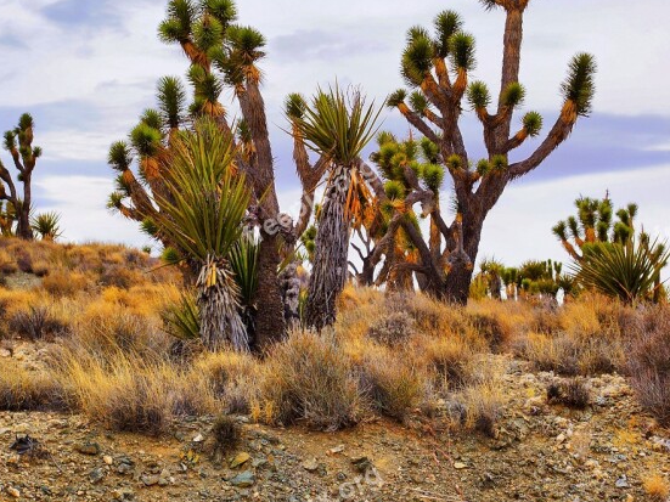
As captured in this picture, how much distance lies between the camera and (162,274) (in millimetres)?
23236

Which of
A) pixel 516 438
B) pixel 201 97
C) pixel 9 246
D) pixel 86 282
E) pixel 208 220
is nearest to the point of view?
pixel 516 438

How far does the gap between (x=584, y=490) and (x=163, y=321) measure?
7.25 m

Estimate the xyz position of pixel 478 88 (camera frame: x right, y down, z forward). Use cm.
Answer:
(314, -357, 1841)

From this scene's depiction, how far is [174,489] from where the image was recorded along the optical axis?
725 centimetres

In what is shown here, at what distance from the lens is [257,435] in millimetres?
8056

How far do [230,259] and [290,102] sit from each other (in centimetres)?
323

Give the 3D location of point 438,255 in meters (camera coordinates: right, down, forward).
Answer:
(2.67, 0.12, 21.77)

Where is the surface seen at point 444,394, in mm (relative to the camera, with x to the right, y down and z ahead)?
(1230, 1612, 9482)

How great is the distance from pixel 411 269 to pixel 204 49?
753 cm

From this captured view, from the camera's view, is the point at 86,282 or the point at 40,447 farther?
the point at 86,282

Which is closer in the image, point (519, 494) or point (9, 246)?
point (519, 494)

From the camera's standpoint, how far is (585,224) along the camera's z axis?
24955mm

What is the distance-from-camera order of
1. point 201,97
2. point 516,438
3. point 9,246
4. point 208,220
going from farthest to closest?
point 9,246 > point 201,97 > point 208,220 > point 516,438

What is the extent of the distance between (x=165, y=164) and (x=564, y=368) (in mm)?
7176

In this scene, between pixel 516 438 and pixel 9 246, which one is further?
pixel 9 246

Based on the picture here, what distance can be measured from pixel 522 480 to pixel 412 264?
1230 centimetres

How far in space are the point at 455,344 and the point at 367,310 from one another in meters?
4.36

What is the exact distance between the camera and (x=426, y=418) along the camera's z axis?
8758 mm

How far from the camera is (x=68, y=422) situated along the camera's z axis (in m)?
8.06

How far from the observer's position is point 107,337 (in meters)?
11.3

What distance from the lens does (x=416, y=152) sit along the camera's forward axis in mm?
21805

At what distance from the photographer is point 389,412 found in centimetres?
876
